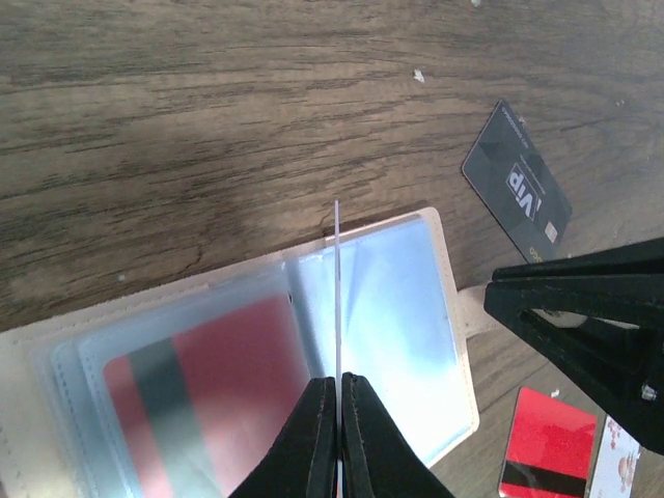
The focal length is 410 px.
**Question:** I'm wondering how far the point at (638, 64) is from the black VIP card at (517, 186).
1. 74.4 centimetres
2. 19.0 centimetres
3. 147.2 centimetres
4. 37.6 centimetres
**Answer:** 2

**Question:** I'm wondering how far the point at (470, 348) is from the point at (370, 408).
1. 27.5 centimetres
2. 12.9 centimetres
3. 58.6 centimetres
**Answer:** 2

**Question:** I'm wondering how far the point at (292, 337) is from the point at (593, 468).
1. 48.0 centimetres
2. 23.0 centimetres
3. 11.0 centimetres
**Answer:** 2

**Question:** I'm wondering how far the point at (626, 136) is from the point at (642, 434).
1. 11.5 centimetres
2. 44.4 centimetres
3. 22.6 centimetres
**Answer:** 3

**Question:** What's the camera depth reading for the black VIP card at (517, 186)?
1. 41.4 centimetres
2. 21.2 centimetres
**Answer:** 2

**Question:** Depth to the point at (642, 434), please.
1. 61.2 centimetres
2. 14.5 centimetres
3. 29.7 centimetres
**Answer:** 2

**Question:** Depth estimate for the point at (470, 348), please.
1. 27.7 centimetres
2. 18.9 centimetres
**Answer:** 2

**Question:** Quick one: the point at (593, 468) nearer the lens than the point at (626, 136)?
1. No
2. Yes
**Answer:** 2

